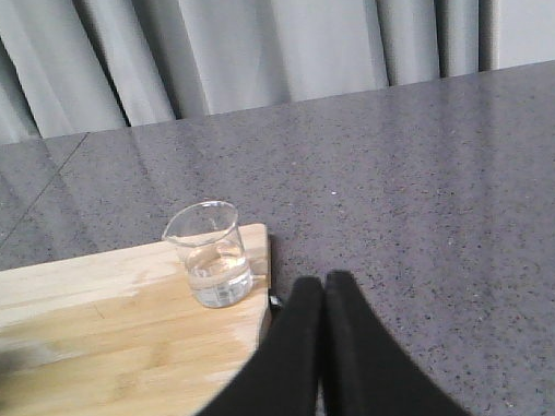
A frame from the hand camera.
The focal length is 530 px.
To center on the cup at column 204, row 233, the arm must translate left.
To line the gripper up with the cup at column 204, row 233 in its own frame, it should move 84 millimeters to the left and 103 millimeters down.
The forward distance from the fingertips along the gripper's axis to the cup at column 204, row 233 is 236 millimeters.
